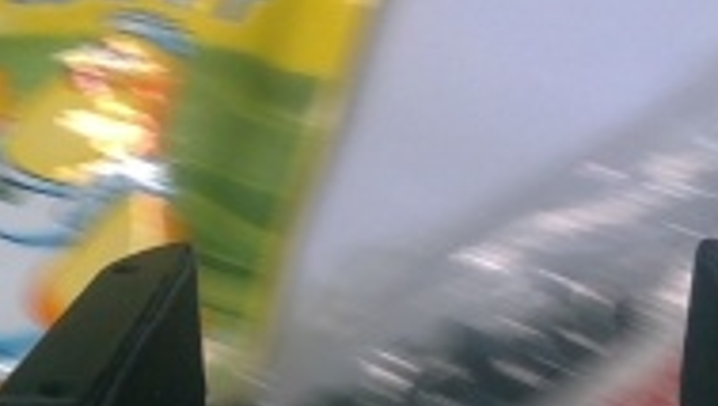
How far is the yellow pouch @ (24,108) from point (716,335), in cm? It comes to 12.8 cm.
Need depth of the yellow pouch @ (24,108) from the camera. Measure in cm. Looks like 15.8 cm.
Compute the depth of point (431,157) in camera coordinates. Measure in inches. Depth: 6.7 in.
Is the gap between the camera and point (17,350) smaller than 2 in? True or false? False
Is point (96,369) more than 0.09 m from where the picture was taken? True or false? False
